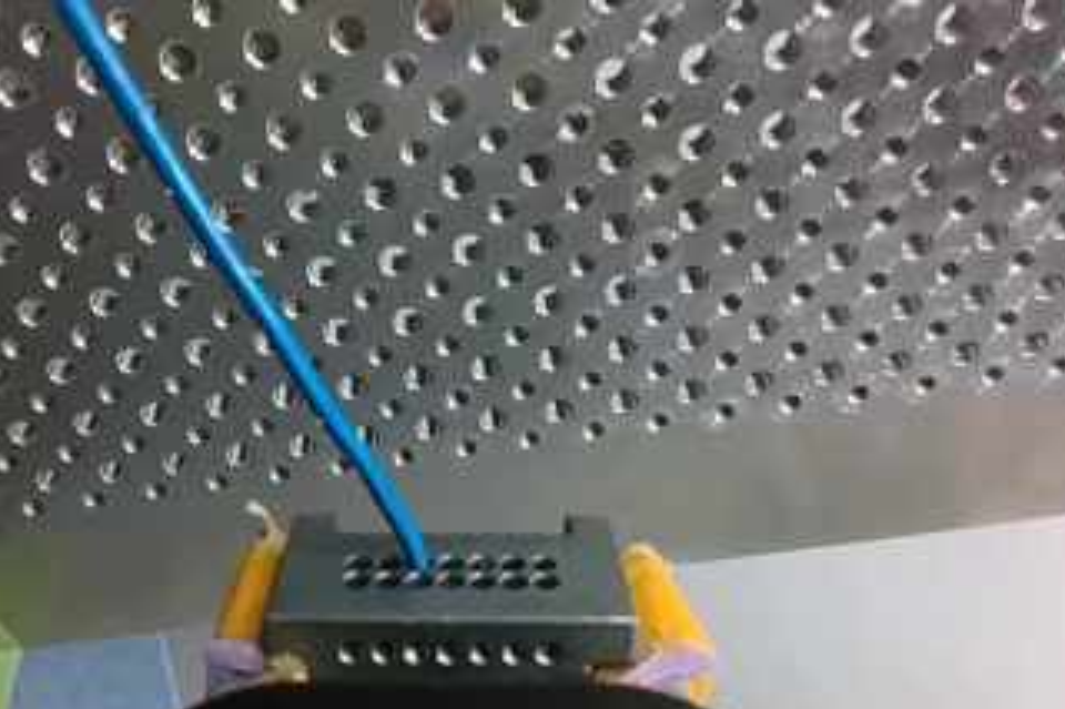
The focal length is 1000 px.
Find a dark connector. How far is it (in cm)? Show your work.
Pixel: (447, 617)
Opposite edges: (271, 599), (630, 599)
Size in pixels = 630 - 271 = 359 px
Real size ≈ 4.0 cm
Depth = focal length · real size / size in pixels = 1000 · 4.0 / 359 = 11.1 cm
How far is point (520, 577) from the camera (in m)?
0.116
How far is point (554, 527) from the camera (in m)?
0.337
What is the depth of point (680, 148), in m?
0.252
